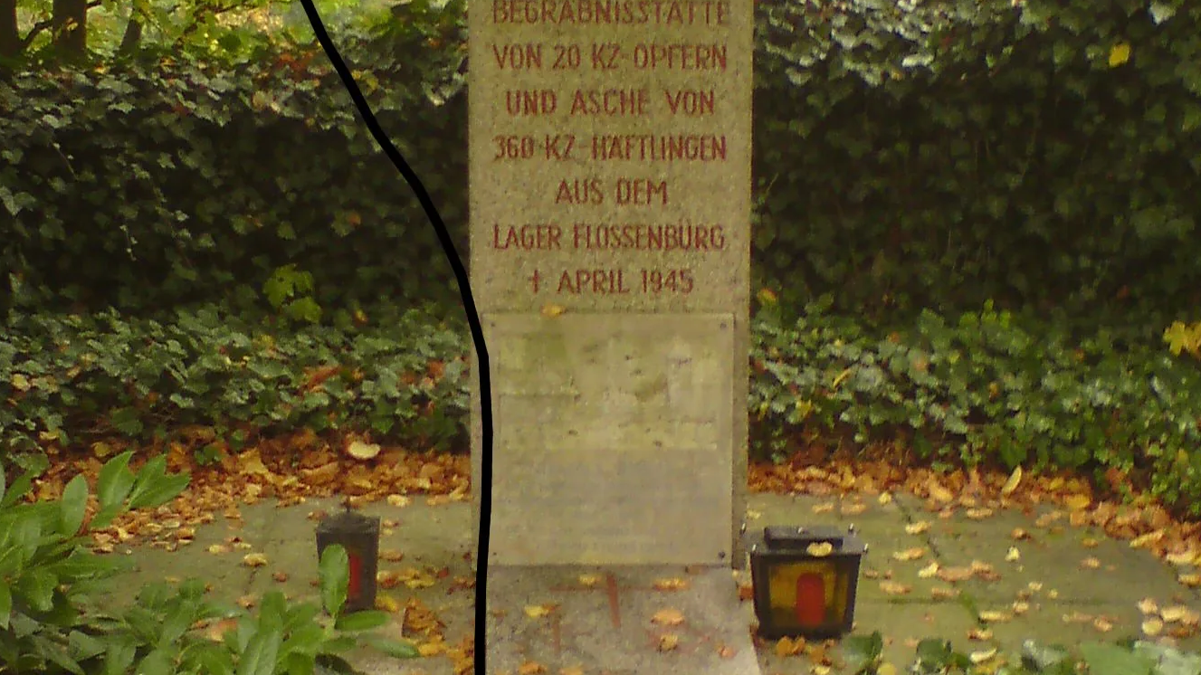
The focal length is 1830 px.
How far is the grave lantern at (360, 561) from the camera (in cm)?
535.9
